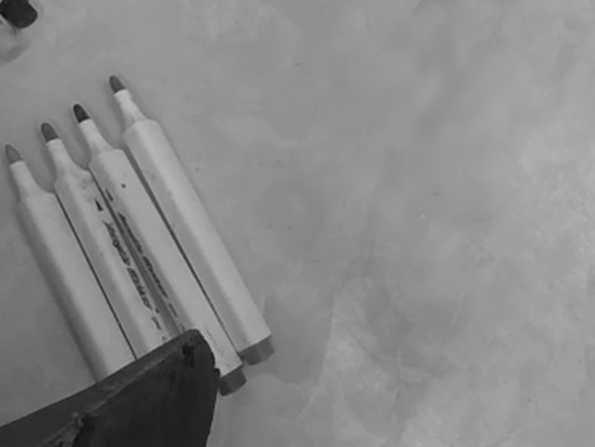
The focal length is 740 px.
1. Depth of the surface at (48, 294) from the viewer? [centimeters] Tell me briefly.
Roughly 27.0 cm from the viewpoint.
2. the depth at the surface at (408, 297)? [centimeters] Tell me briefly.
27.3 cm from the camera.
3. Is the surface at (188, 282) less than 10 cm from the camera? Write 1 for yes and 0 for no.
0
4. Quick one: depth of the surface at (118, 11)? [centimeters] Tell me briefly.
Estimated at 28.2 cm.
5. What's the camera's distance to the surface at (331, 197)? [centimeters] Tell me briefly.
Maybe 27.6 cm.
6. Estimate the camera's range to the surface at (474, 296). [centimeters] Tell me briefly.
About 27.3 cm from the camera.
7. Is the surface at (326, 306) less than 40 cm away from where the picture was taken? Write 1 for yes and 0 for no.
1
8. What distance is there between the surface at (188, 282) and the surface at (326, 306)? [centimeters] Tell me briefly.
Roughly 4.9 cm in a straight line.
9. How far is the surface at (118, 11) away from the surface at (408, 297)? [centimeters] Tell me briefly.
About 14.7 cm apart.
